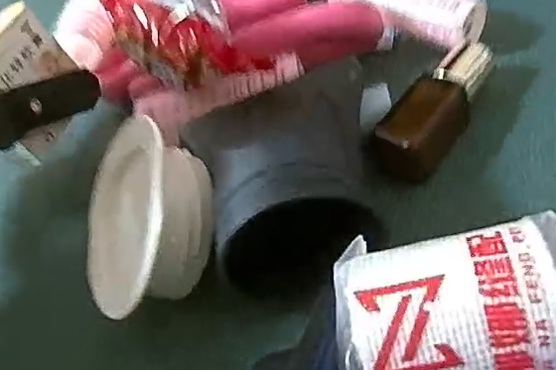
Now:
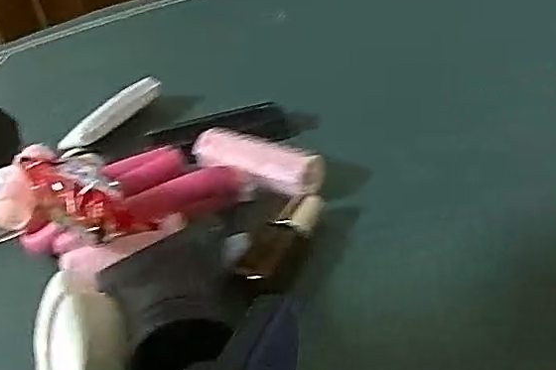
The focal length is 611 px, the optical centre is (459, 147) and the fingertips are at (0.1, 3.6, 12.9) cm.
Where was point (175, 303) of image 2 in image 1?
[289, 172]
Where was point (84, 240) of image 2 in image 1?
[170, 83]
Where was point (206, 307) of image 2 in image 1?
[330, 180]
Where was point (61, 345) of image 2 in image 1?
[125, 221]
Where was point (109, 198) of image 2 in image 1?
[208, 28]
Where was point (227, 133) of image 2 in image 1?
out of view
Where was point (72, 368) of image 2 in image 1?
[139, 253]
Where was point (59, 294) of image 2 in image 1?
[128, 152]
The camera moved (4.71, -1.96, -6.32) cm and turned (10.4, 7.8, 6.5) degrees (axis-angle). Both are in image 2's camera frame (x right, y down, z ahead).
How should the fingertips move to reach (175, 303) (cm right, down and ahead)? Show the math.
Same point in image 1: (289, 172)
Lens distortion: too large to triangulate
Depth ≈ 21.3 cm
Right of the camera ≈ -11.0 cm
Down from the camera ≈ 6.0 cm
Offset = (right, down, depth) - fingertips = (-11.0, 6.0, 21.3) - (0.1, 3.6, 12.9) = (-11.1, 2.4, 8.4) cm
Would the fingertips close on that exact spot? no
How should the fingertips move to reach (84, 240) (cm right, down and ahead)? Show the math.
Same point in image 1: (170, 83)
Lens distortion: too large to triangulate
Depth ≈ 27.3 cm
Right of the camera ≈ -19.6 cm
Down from the camera ≈ 4.9 cm
Offset = (right, down, depth) - fingertips = (-19.6, 4.9, 27.3) - (0.1, 3.6, 12.9) = (-19.7, 1.3, 14.4) cm
Would the fingertips close on that exact spot? no
